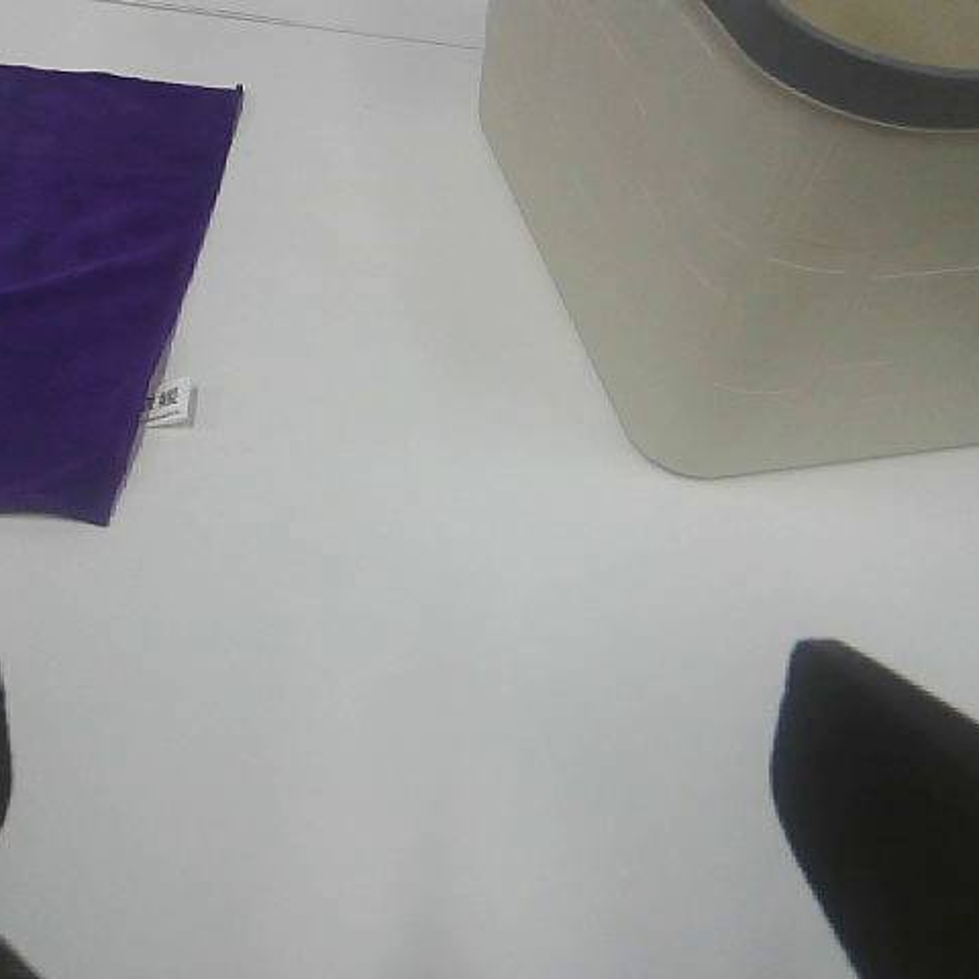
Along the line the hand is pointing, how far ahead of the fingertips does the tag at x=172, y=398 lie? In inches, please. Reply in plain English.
Looking down the gripper's axis, the fingertips are behind the tag at x=172, y=398 by 12.5 in.

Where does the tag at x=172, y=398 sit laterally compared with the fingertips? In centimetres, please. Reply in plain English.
Centering the tool tip on the tag at x=172, y=398 calls for a sideways translation of 8.6 cm left.

